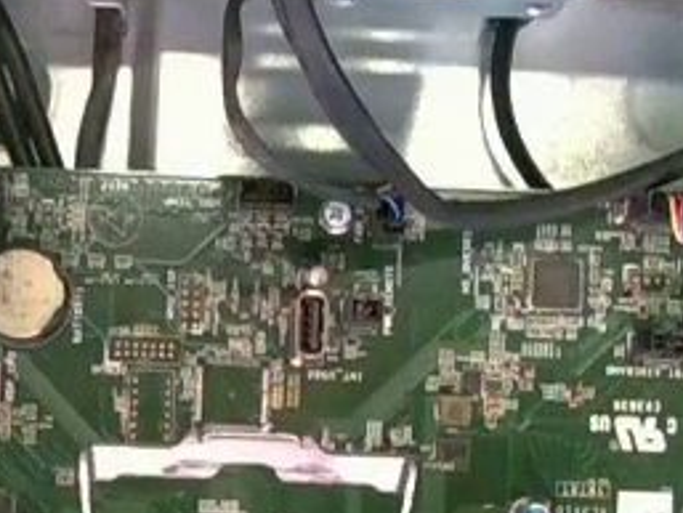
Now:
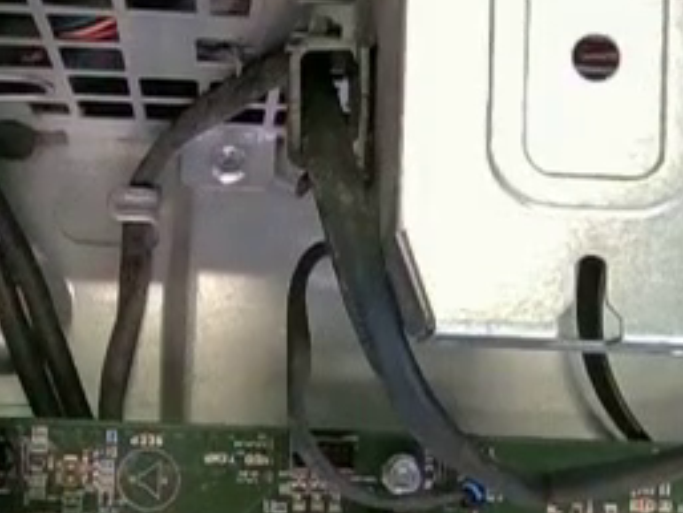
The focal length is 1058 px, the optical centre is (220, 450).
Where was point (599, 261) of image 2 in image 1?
out of view
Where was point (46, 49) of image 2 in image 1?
out of view
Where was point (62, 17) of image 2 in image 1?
out of view
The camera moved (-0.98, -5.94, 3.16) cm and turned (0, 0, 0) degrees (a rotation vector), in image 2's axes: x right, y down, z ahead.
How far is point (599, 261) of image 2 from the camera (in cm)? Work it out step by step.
Same point in image 1: out of view, so can't triangulate
Estimated depth ~ 13.1 cm
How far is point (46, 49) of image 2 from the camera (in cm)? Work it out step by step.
Same point in image 1: out of view, so can't triangulate
Estimated depth ~ 18.3 cm
